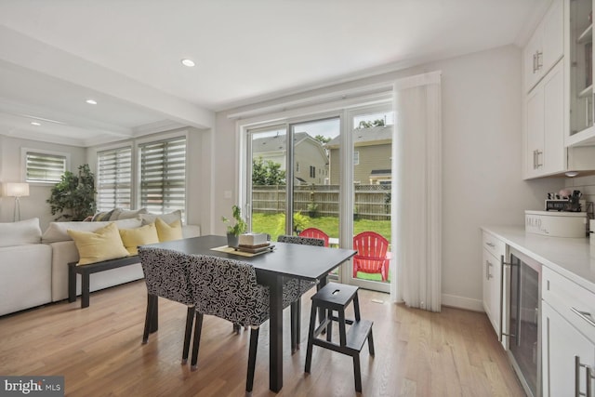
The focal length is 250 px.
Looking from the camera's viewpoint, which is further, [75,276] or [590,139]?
[75,276]

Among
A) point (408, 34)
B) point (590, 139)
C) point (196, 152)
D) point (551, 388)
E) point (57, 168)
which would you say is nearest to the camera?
point (551, 388)

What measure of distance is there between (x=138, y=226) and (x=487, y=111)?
181 inches

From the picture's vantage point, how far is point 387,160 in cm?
314

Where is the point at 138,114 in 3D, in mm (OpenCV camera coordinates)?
(-2850, -1504, 4527)

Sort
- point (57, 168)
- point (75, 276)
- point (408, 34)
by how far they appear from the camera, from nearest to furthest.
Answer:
point (408, 34) → point (75, 276) → point (57, 168)

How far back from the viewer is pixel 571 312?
101 centimetres

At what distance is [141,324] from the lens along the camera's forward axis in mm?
2330

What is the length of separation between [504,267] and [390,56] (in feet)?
7.34

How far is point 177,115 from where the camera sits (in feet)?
12.5

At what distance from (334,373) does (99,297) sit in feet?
9.43

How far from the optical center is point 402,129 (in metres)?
2.77

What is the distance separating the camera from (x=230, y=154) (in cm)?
427

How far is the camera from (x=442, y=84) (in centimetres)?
270

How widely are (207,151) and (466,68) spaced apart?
3.79m

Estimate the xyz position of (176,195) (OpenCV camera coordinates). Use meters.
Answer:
(-2.34, -0.05, 4.87)

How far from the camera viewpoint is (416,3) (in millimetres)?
1943

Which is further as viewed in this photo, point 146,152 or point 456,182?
point 146,152

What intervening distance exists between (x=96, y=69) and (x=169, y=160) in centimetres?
224

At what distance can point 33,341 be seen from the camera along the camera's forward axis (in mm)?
2035

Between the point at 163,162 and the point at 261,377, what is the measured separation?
4608 millimetres

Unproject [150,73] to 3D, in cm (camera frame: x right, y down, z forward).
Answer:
(-181, -153, 309)

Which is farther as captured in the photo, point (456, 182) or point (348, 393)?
point (456, 182)
